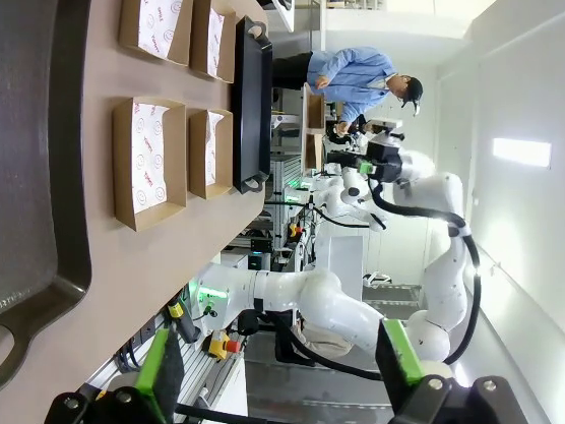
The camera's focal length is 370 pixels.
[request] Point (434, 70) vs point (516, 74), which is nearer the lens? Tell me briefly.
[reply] Point (516, 74), it seems.
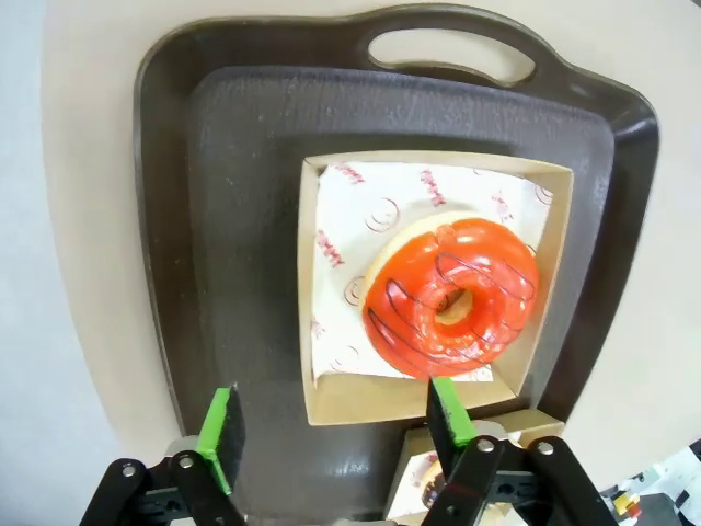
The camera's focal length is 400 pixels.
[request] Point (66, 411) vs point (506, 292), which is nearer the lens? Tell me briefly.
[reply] Point (506, 292), it seems.
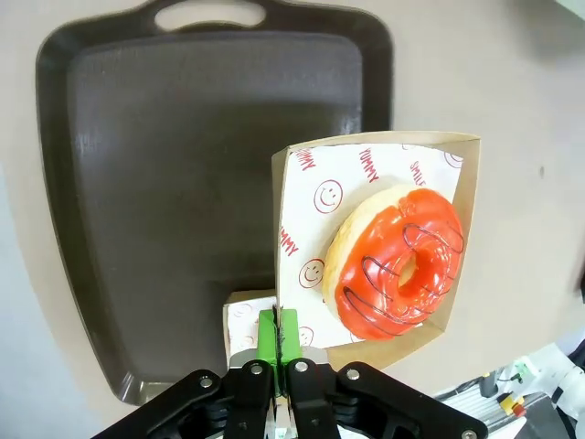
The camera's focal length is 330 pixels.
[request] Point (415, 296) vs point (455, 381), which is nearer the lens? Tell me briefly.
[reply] Point (415, 296), it seems.
